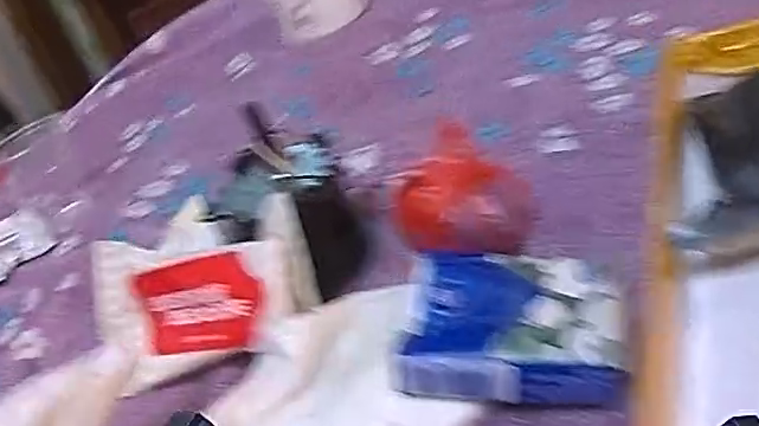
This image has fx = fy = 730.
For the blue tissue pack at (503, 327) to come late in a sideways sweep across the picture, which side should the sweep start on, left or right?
left
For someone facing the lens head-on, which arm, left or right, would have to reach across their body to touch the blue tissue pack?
right
